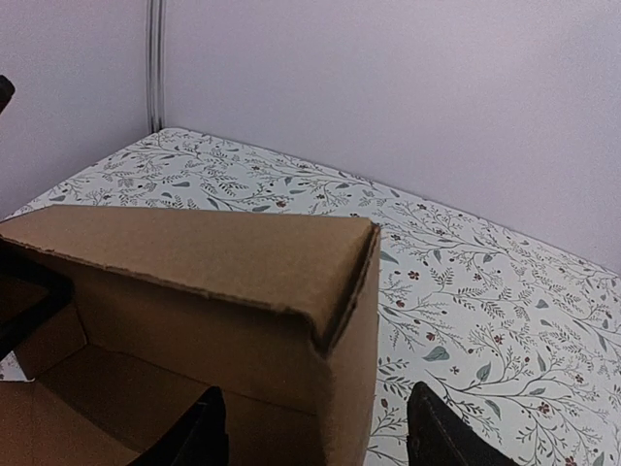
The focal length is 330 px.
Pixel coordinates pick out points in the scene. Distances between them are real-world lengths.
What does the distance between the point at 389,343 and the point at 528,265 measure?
0.330 metres

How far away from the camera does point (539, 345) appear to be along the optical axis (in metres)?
0.346

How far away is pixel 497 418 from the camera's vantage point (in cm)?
26.4

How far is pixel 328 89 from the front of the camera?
22.52 inches

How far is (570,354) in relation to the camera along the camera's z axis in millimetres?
333

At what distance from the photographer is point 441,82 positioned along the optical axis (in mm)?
491

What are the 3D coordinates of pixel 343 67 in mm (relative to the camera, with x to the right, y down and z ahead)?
(55, -291, 540)

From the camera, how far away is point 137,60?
0.608m

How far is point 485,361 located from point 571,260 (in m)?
0.384

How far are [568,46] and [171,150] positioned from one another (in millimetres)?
763

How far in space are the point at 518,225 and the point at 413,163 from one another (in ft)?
0.809

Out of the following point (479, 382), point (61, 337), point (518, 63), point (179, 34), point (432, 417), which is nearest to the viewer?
point (432, 417)

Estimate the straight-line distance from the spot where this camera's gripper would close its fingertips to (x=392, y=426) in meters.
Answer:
0.217

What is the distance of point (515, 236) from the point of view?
552mm

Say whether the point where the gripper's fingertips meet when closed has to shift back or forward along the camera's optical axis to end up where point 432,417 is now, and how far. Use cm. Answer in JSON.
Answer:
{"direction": "back", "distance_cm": 2.2}

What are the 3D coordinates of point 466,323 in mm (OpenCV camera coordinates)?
(190, 114, 368)

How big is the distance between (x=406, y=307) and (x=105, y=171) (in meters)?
0.560

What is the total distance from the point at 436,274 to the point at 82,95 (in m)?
0.711

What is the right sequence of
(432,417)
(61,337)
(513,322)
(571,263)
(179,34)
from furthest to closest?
1. (179,34)
2. (571,263)
3. (513,322)
4. (61,337)
5. (432,417)

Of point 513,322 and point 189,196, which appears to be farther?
point 189,196

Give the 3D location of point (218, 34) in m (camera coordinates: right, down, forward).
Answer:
(-0.190, -0.402, 0.578)

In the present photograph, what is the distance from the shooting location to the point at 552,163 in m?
0.479

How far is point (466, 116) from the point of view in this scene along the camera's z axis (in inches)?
19.92

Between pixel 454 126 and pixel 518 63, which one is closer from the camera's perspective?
pixel 518 63

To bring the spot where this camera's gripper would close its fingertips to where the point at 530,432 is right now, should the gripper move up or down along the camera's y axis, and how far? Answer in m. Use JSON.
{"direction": "down", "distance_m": 0.157}

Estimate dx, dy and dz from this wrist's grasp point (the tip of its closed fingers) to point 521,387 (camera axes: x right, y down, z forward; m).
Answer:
(0.236, 0.125, 0.201)

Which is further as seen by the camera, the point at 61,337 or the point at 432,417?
the point at 61,337
